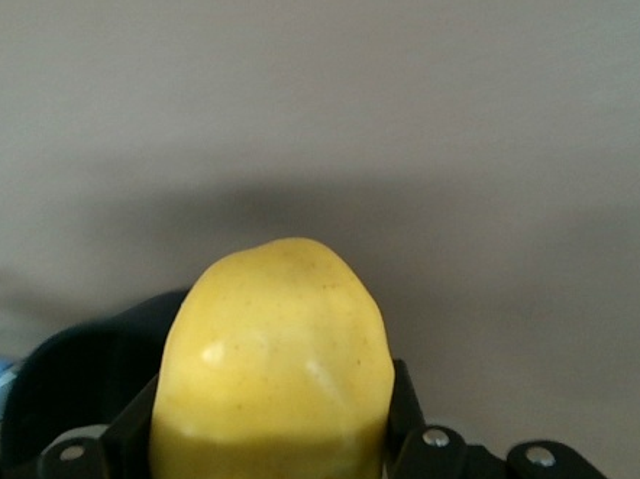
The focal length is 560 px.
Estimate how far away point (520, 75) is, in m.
0.276
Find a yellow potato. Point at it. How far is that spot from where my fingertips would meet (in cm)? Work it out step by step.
Where the fingertips would meet: pixel (280, 388), depth ~ 16.4 cm
Yellow potato: pixel (274, 392), depth ~ 12.7 cm
Ahead = object depth - fingertip depth = 12.7 - 16.4 = -3.7 cm
Right of the fingertips ~ 0.1 cm
Down from the fingertips ~ -1.3 cm
Straight-line distance = sqrt(ahead**2 + right**2 + down**2) = sqrt((-3.7)**2 + 0.1**2 + (-1.3)**2) = 3.9 cm
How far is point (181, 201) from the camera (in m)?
0.339
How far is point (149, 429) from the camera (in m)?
0.128
